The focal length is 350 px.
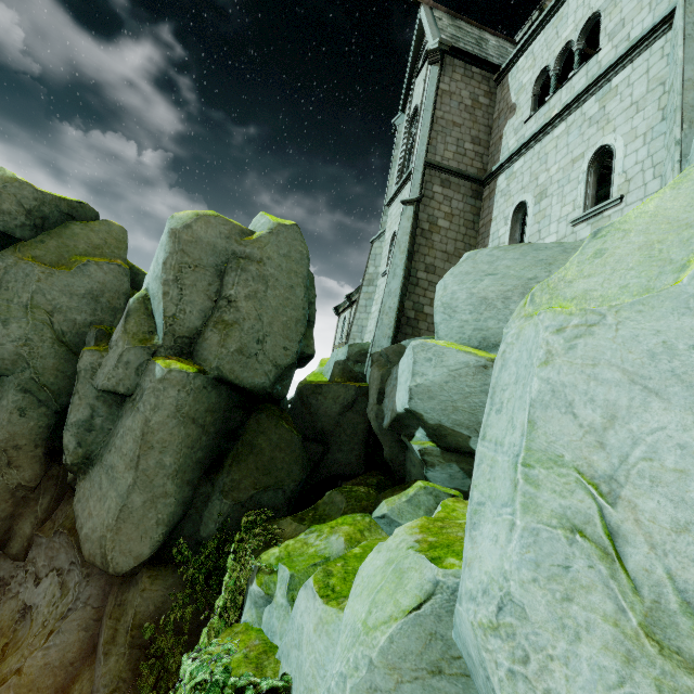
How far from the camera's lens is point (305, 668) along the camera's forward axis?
404 cm

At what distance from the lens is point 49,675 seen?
732 cm

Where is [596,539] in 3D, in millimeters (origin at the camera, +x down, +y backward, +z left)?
(1017, -1834, -1321)

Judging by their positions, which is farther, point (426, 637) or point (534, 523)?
point (426, 637)

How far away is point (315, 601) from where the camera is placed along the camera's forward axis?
4.60 meters

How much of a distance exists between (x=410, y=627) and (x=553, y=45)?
17973mm

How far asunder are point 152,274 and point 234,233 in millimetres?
2351

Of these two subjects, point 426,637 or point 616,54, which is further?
point 616,54

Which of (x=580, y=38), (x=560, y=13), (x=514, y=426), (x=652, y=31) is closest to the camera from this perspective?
(x=514, y=426)

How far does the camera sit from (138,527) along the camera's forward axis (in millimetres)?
7645

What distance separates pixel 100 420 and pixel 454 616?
8.56 m

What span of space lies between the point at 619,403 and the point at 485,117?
18108mm

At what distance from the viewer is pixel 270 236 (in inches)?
393

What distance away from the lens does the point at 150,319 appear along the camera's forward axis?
8.36m

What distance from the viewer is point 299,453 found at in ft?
31.9

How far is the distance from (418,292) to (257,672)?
1219 centimetres

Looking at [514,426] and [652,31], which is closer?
[514,426]

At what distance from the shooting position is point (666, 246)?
8.67 feet

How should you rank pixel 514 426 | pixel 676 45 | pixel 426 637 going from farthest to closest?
1. pixel 676 45
2. pixel 426 637
3. pixel 514 426

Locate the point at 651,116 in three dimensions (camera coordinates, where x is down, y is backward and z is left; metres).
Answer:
(-5.57, -8.39, -7.35)

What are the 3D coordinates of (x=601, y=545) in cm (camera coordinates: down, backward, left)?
(104, -181, -133)

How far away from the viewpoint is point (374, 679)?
2971mm

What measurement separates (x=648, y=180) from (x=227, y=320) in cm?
1063
